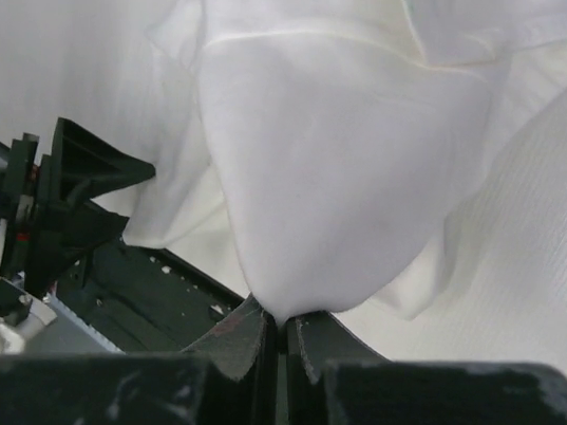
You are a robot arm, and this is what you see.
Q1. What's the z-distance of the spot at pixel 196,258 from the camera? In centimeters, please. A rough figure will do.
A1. About 36 centimeters

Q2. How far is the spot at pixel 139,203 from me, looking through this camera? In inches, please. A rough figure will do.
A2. About 15 inches

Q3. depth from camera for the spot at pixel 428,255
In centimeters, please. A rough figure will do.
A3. About 24 centimeters

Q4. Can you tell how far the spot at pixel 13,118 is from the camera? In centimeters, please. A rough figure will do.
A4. About 47 centimeters

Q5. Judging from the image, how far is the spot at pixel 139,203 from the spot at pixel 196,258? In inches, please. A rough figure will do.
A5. About 3 inches

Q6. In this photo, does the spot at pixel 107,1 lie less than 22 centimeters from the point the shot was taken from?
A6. No

